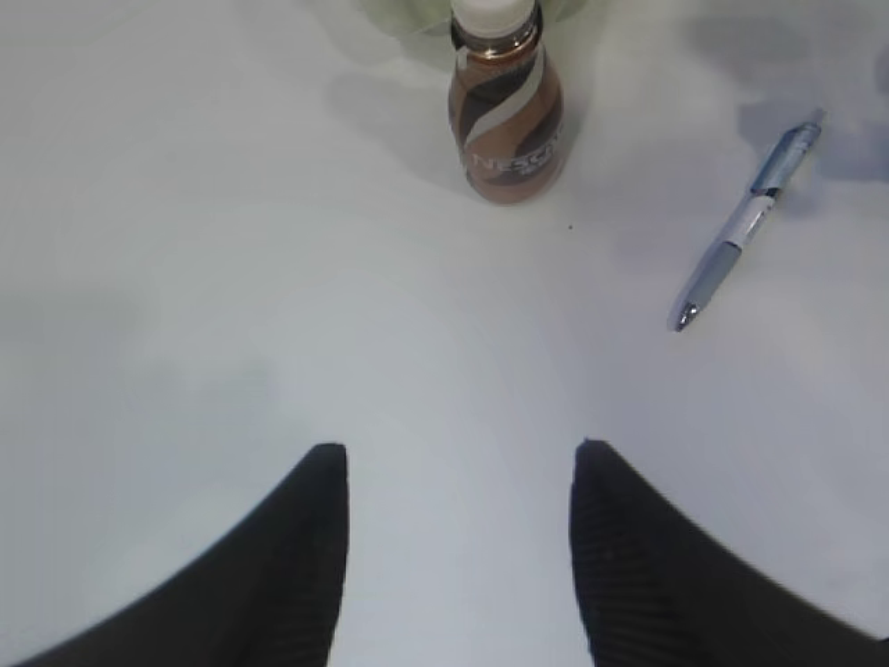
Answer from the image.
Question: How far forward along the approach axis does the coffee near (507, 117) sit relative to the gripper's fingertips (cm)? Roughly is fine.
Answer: Roughly 22 centimeters

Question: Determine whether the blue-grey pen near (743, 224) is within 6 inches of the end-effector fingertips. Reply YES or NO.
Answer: NO

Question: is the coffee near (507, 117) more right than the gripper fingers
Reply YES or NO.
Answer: YES

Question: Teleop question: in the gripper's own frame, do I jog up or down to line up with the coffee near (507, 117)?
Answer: Up

